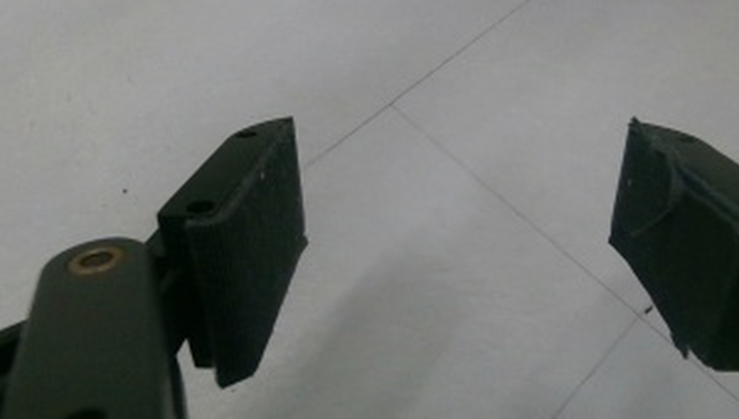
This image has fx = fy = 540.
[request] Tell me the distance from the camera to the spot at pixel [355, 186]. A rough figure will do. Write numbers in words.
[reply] fifteen centimetres
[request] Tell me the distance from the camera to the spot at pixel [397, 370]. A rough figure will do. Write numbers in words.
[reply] thirteen centimetres
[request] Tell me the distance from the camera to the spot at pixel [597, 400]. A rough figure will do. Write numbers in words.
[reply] twelve centimetres
